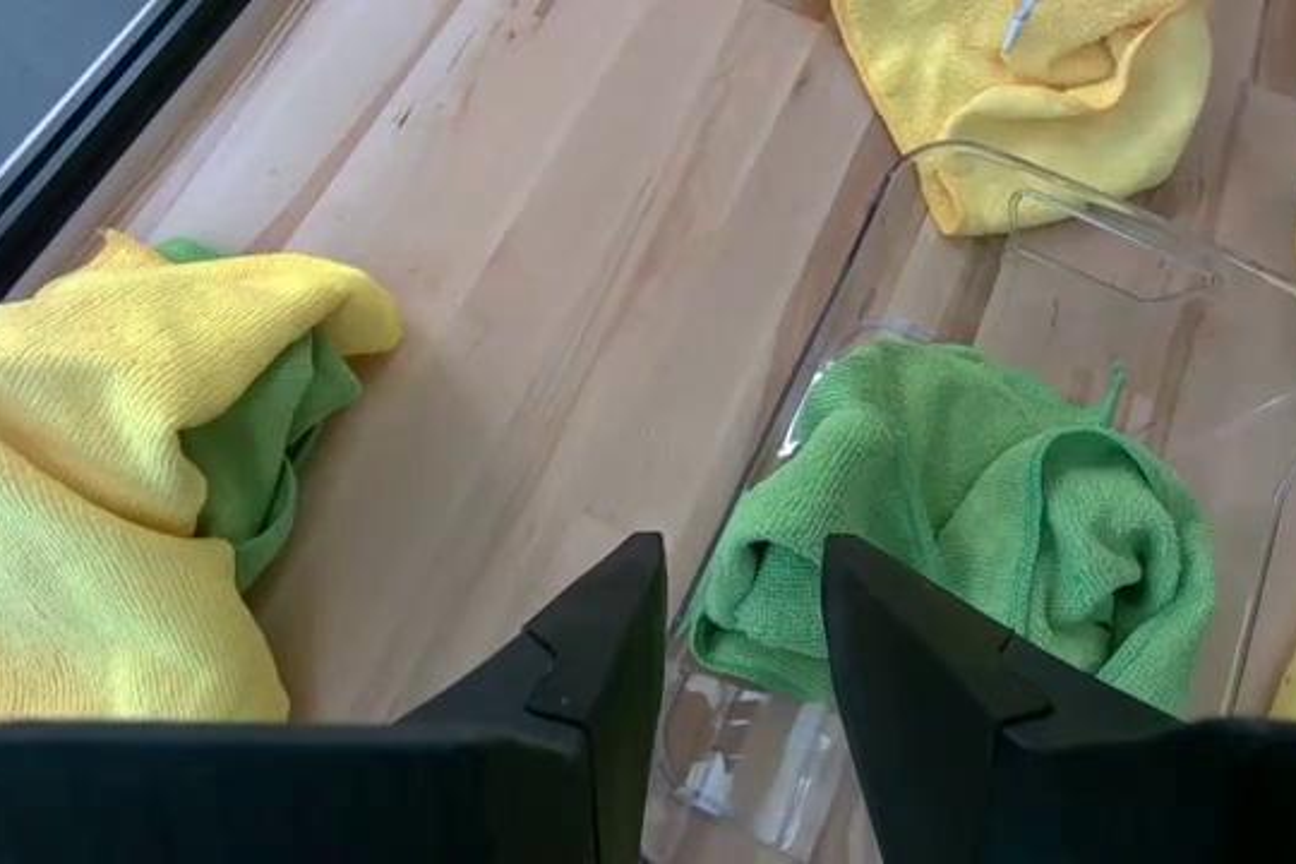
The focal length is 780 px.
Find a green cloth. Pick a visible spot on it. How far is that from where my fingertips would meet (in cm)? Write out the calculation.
Where the fingertips would meet: at (754, 574), depth: about 11.0 cm
Green cloth: at (956, 466), depth: about 27.7 cm
Forward = object depth - fingertip depth = 27.7 - 11.0 = 16.7 cm
Right of the fingertips: about 8.7 cm
Down from the fingertips: about -0.9 cm
Total distance = sqrt(forward^2 + right^2 + down^2) = sqrt(16.7^2 + 8.7^2 + (-0.9)^2) = 18.9 cm
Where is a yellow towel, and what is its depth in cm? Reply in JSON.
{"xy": [82, 620], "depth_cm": 24.4}
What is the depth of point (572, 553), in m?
0.325
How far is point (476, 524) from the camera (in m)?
0.326
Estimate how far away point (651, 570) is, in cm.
9.0
